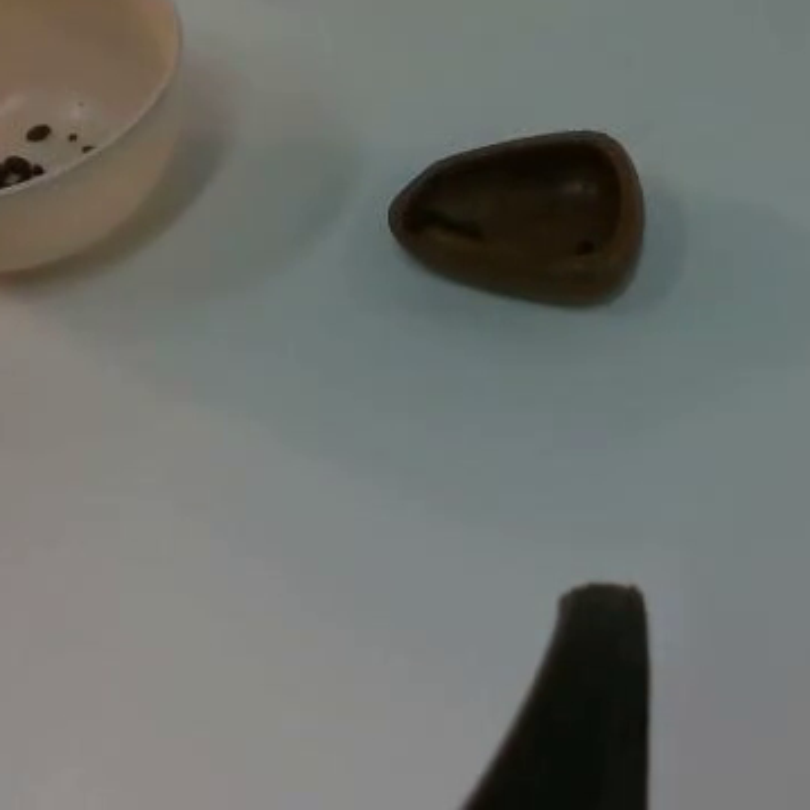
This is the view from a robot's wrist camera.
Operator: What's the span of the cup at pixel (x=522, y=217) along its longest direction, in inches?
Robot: 3.7 inches
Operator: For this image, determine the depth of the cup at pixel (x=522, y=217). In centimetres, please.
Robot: 52.2 centimetres
